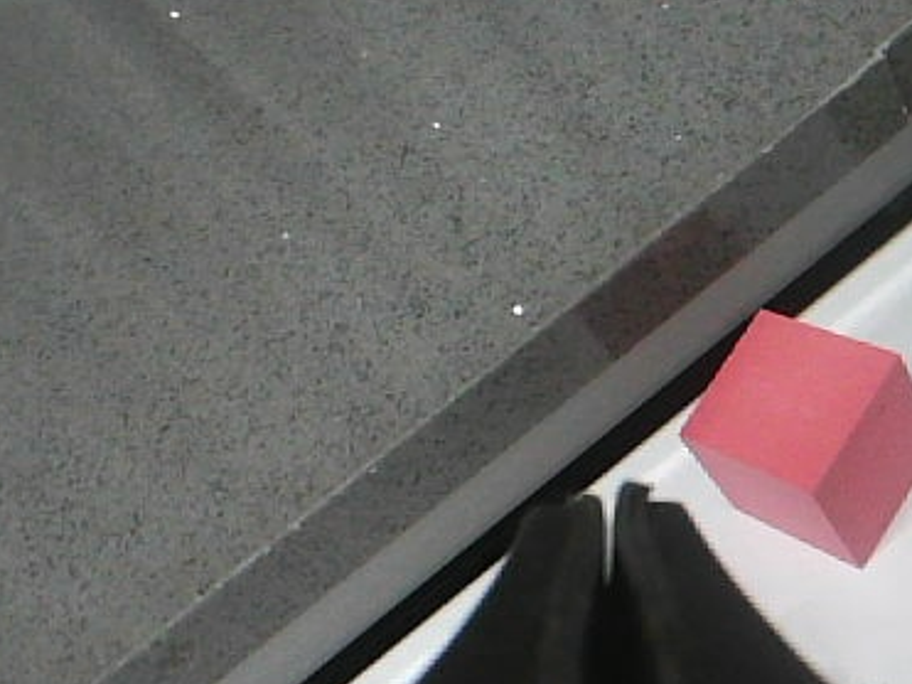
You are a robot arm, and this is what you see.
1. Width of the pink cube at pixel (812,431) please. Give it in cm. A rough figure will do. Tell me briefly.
Looks like 8 centimeters.
